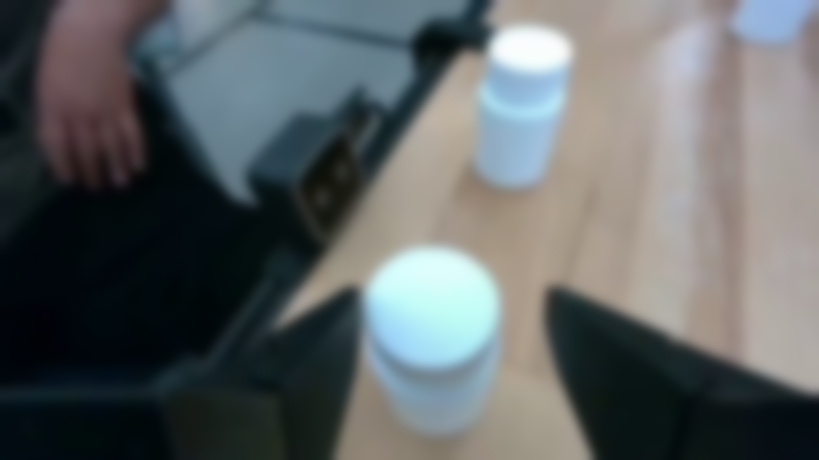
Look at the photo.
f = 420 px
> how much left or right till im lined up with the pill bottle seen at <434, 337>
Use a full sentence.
The lateral offset of the pill bottle seen at <434, 337> from the gripper fingertips is 5mm left.
